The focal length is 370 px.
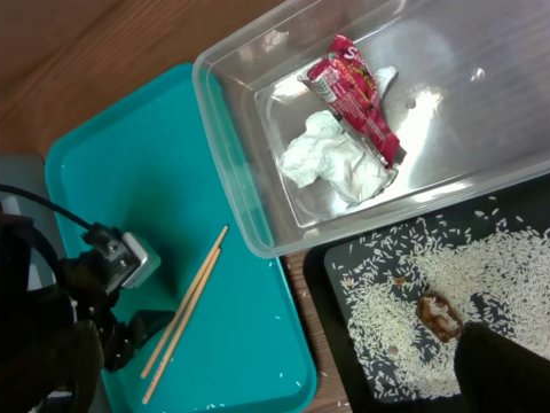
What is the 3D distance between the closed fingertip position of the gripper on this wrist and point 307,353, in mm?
319

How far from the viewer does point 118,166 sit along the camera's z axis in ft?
1.609

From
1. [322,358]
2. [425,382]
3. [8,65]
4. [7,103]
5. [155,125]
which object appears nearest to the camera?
[425,382]

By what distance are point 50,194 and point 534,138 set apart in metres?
0.581

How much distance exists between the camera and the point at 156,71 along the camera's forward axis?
18.14 inches

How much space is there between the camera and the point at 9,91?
57.1cm

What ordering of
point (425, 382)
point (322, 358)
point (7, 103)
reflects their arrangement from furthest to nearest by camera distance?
point (7, 103)
point (322, 358)
point (425, 382)

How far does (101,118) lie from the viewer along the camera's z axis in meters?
0.486

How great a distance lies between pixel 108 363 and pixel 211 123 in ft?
0.830

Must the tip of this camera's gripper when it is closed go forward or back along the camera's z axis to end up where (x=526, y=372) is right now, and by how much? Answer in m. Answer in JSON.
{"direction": "back", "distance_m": 0.026}

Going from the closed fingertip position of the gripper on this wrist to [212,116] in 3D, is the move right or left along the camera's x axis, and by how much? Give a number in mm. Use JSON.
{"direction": "left", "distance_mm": 55}

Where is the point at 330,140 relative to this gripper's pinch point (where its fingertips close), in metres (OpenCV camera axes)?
(0.051, -0.095, 0.249)

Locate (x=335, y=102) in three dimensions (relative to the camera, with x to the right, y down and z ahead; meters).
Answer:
(0.055, -0.095, 0.339)

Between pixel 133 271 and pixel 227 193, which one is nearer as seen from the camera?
pixel 227 193

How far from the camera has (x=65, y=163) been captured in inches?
20.84

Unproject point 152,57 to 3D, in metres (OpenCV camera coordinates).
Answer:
(-0.152, -0.185, 0.462)

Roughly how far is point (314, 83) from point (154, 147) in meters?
0.223

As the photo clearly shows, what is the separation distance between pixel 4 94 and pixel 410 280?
645mm

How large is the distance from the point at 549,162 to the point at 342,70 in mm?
184

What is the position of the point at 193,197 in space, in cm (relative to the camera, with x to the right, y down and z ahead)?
(-9.8, -1.0, 44.7)

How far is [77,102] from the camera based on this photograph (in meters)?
0.516

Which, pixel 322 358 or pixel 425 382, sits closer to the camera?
pixel 425 382

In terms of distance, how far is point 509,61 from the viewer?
313mm

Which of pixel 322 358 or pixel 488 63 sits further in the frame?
pixel 322 358

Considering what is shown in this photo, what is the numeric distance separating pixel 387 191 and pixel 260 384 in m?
0.260

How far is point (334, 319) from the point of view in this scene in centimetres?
38.2

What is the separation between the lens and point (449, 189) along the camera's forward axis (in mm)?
335
